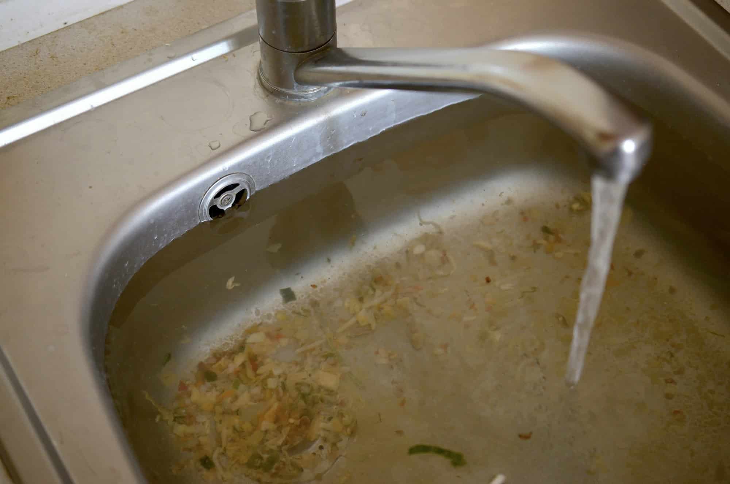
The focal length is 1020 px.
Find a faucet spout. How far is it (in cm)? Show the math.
Position in the image: (500, 79)
Edge pixels: (308, 58), (649, 132)
Span in pixels = sqrt((649 - 308)^2 + (132 - 58)^2) = 349 px
Physical span ≈ 17.2 cm
Distance from the camera = focal length * physical span / span in pixels = 1020 * 17.2 / 349 = 50.3 cm
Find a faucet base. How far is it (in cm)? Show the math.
Position in the image: (285, 69)
Edge pixels: (258, 68), (331, 88)
Span in pixels = sqrt((331 - 258)^2 + (88 - 68)^2) = 76 px
Physical span ≈ 4.9 cm
Distance from the camera = focal length * physical span / span in pixels = 1020 * 4.9 / 76 = 65.8 cm
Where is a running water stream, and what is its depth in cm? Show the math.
Position in the image: (595, 265)
Edge pixels: (572, 384), (611, 180)
Span in pixels = sqrt((611 - 572)^2 + (384 - 180)^2) = 208 px
Physical span ≈ 11.0 cm
Distance from the camera = focal length * physical span / span in pixels = 1020 * 11.0 / 208 = 53.9 cm
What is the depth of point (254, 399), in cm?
69.7
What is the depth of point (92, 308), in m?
0.606
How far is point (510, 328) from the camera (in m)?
0.750
